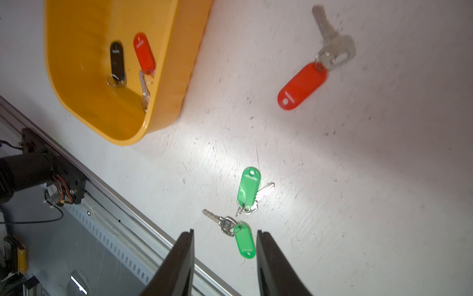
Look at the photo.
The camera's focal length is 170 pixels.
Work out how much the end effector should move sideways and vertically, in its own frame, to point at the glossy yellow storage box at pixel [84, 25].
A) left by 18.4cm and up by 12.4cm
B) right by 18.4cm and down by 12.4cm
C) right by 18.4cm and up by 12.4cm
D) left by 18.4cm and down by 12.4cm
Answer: A) left by 18.4cm and up by 12.4cm
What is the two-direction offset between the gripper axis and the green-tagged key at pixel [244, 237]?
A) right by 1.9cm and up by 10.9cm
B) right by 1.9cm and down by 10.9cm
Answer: B) right by 1.9cm and down by 10.9cm
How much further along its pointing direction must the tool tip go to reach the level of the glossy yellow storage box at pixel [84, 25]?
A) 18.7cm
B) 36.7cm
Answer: A) 18.7cm
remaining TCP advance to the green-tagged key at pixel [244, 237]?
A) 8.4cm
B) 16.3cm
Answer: A) 8.4cm
